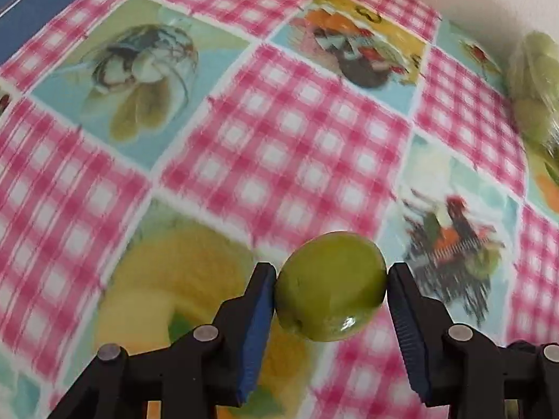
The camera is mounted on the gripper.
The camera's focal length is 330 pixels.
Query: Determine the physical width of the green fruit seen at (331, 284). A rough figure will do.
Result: Somewhere near 4 cm.
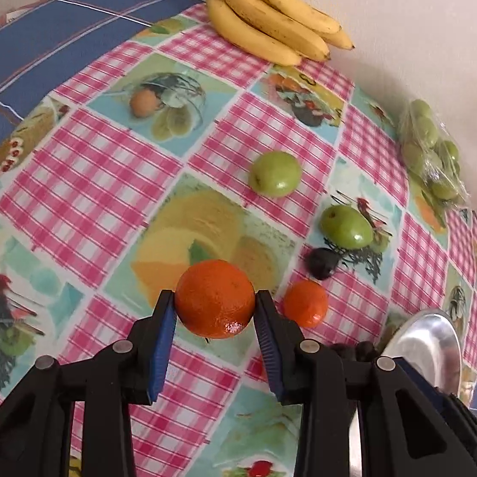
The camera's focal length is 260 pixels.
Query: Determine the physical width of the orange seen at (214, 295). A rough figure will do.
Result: Somewhere near 4 cm.
